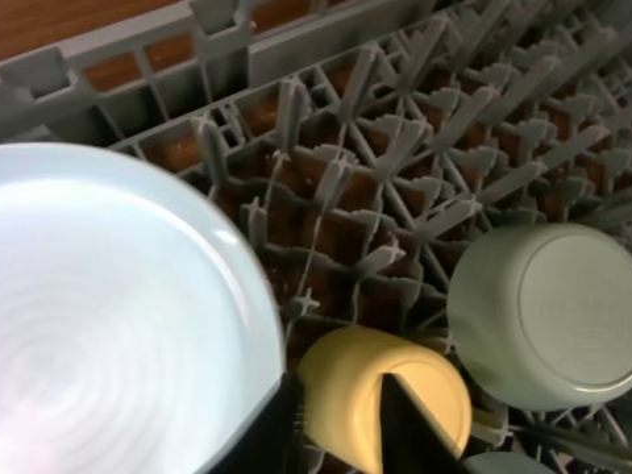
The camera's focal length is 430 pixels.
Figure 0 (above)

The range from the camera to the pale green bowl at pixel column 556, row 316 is twenty-two centimetres.
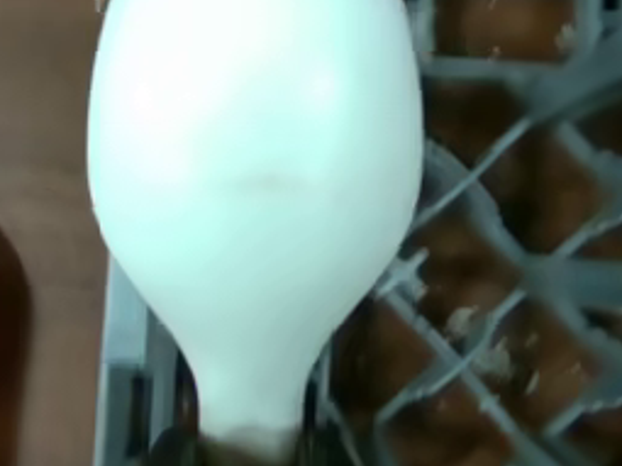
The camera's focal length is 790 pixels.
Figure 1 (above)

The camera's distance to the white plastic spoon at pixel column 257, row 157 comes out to nine centimetres.
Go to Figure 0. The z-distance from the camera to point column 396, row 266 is thirty centimetres.
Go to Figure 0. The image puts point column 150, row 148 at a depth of thirty centimetres.
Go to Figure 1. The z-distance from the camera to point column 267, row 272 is nine centimetres.
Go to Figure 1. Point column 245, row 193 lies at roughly nine centimetres from the camera.
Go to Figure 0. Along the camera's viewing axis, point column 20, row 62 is twenty-one centimetres out.
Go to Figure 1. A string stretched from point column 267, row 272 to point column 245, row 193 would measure one centimetre.
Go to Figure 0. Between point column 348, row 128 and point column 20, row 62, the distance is twenty centimetres.
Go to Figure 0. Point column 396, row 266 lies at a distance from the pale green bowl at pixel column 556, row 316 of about eleven centimetres.
